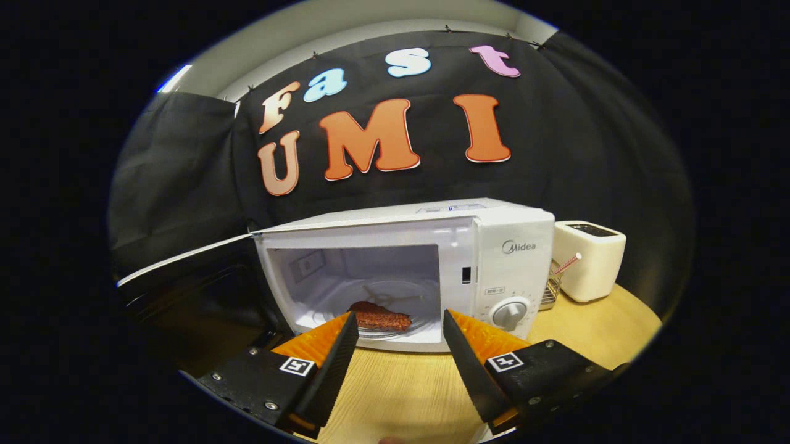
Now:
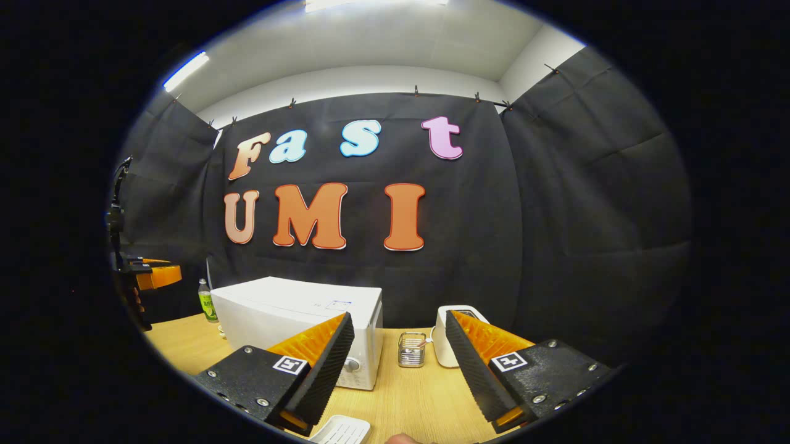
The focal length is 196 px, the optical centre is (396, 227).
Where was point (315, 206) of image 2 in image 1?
[373, 125]
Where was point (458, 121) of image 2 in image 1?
[503, 50]
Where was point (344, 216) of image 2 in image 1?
[412, 130]
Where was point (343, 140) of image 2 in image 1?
[389, 66]
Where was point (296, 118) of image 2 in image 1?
[325, 63]
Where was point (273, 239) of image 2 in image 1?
[325, 175]
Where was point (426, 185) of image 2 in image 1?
[496, 97]
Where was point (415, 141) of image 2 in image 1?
[469, 61]
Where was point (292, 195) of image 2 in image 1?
[341, 122]
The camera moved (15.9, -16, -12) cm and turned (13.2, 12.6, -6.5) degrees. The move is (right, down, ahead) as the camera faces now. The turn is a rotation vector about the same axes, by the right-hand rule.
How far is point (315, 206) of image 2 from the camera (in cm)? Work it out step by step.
In image 1: (373, 125)
Lens distortion: too large to triangulate
Depth ~ 75.7 cm
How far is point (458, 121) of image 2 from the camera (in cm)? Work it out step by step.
In image 1: (503, 50)
Lens distortion: too large to triangulate
Depth ~ 84.6 cm
